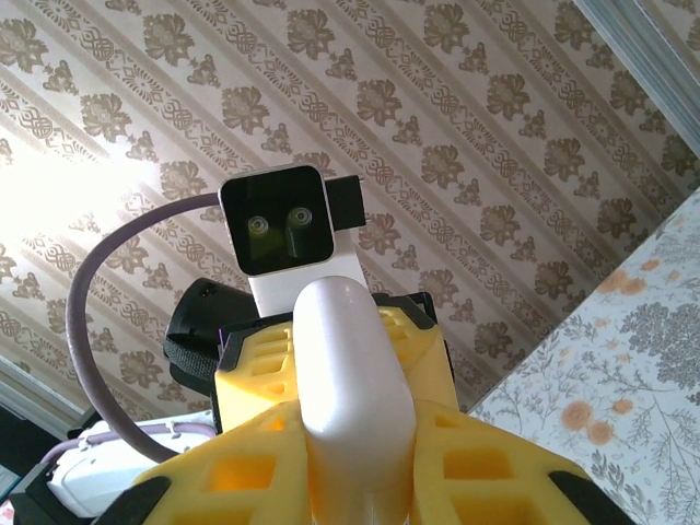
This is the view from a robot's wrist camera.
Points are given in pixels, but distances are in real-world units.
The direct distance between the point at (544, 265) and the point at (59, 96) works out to 0.780 m.
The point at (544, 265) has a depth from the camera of 0.708 m.
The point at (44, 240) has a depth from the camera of 0.640 m.
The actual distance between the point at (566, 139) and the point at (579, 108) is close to 0.049 m.
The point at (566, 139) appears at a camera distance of 0.664 m.
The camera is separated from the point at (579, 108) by 0.655 m.
